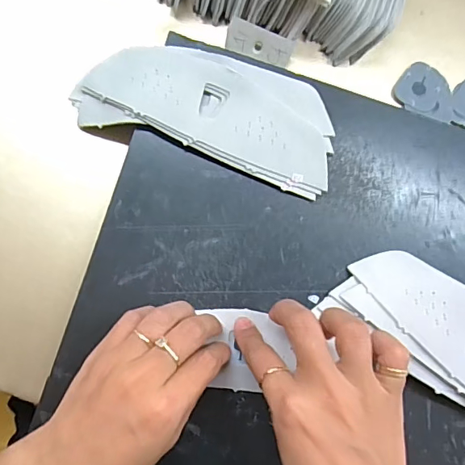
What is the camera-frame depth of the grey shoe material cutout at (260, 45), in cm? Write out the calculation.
Edge pixels: (227, 31), (291, 55)
True span across the line of sight ≈ 5.4 cm
Span in pixels = sqrt((291 - 227)^2 + (55 - 31)^2) = 68 px
Focal length ≈ 460 px
Distance = focal length * true span / span in pixels = 460 * 5.4 / 68 = 36.5 cm
